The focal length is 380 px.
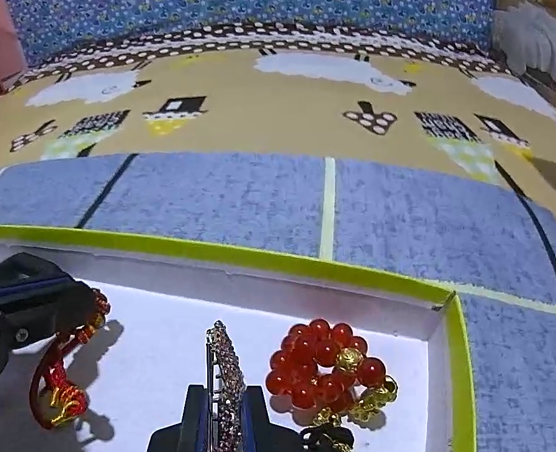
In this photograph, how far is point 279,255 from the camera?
0.15 metres

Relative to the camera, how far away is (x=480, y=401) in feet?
0.42

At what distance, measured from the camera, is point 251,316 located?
6.39 inches

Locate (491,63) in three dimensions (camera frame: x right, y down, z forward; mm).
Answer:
(701, -558, 992)

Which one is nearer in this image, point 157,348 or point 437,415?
point 437,415

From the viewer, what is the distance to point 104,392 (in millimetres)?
129

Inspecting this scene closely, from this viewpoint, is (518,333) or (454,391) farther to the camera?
(518,333)

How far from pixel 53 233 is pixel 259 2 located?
1.16 m

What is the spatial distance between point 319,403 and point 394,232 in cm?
12.2

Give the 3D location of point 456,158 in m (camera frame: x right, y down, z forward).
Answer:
(0.232, -0.096, 0.445)

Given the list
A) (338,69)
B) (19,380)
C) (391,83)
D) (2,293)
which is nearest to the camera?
(2,293)

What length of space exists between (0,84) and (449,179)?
145.4 cm

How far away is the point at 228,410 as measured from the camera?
0.11 meters

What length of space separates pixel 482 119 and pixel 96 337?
2.218 ft

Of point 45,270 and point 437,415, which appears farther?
point 45,270

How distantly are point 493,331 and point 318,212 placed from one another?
0.12 m

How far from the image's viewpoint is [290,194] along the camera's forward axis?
0.24m

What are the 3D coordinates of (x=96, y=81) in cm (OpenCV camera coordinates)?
(-40.7, -36.5, 77.5)

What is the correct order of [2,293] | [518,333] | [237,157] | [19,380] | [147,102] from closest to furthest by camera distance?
[2,293], [19,380], [518,333], [237,157], [147,102]

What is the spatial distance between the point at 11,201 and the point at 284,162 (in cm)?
22.3

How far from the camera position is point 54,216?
0.23 meters

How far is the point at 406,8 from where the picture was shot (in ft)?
3.42

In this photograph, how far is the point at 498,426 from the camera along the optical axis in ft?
0.39
